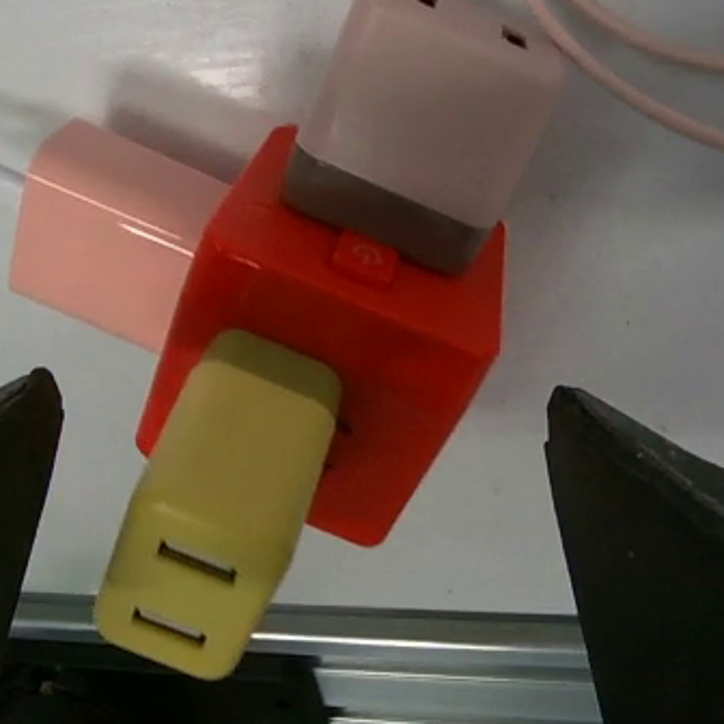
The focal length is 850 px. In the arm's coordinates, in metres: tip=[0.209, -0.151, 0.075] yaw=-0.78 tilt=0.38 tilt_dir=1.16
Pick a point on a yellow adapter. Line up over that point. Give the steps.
Yellow adapter: at (214, 511)
Where the gripper would land: (301, 400)
Gap right in the image ~ -0.008 m
Gap up in the image ~ 0.002 m
Image right, in the arm's axes = (cos(yaw), sin(yaw)) = (cos(-0.78), sin(-0.78)) = (0.711, -0.703)
Image up, in the arm's axes = (-sin(yaw), cos(yaw)) = (0.703, 0.711)
Move = gap right * image right + gap up * image up = -0.008 * (0.711, -0.703) + 0.002 * (0.703, 0.711) = (-0.004, 0.007) m
Target = tip + move = (0.209, -0.151) + (-0.004, 0.007) = (0.205, -0.144) m
Length of the move = sqrt((-0.004)**2 + 0.007**2) = 0.008 m
Lined up before the move (within 0.02 m)? 0.008 < 0.02, so yes
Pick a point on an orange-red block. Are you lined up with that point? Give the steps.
Orange-red block: at (382, 343)
Where the gripper would land: (301, 400)
Gap right in the image ~ 0.013 m
Gap up in the image ~ 0.007 m
Image right, in the arm's axes = (cos(yaw), sin(yaw)) = (cos(-0.78), sin(-0.78)) = (0.711, -0.703)
Image up, in the arm's axes = (-sin(yaw), cos(yaw)) = (0.703, 0.711)
Move = gap right * image right + gap up * image up = 0.013 * (0.711, -0.703) + 0.007 * (0.703, 0.711) = (0.014, -0.004) m
Target = tip + move = (0.209, -0.151) + (0.014, -0.004) = (0.223, -0.155) m
Length of the move = sqrt(0.014**2 + (-0.004)**2) = 0.015 m
Lined up (within 0.02 m)? 0.015 < 0.02, so yes
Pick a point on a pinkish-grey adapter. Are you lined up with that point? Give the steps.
Pinkish-grey adapter: at (425, 119)
Where the gripper would land: (301, 400)
Gap right in the image ~ 0.017 m
Gap up in the image ~ 0.044 m
Image right, in the arm's axes = (cos(yaw), sin(yaw)) = (cos(-0.78), sin(-0.78)) = (0.711, -0.703)
Image up, in the arm's axes = (-sin(yaw), cos(yaw)) = (0.703, 0.711)
Move = gap right * image right + gap up * image up = 0.017 * (0.711, -0.703) + 0.044 * (0.703, 0.711) = (0.043, 0.019) m
Target = tip + move = (0.209, -0.151) + (0.043, 0.019) = (0.252, -0.132) m
Length of the move = sqrt(0.043**2 + 0.019**2) = 0.047 m
Lined up (within 0.02 m)? 0.047 >= 0.02, so no
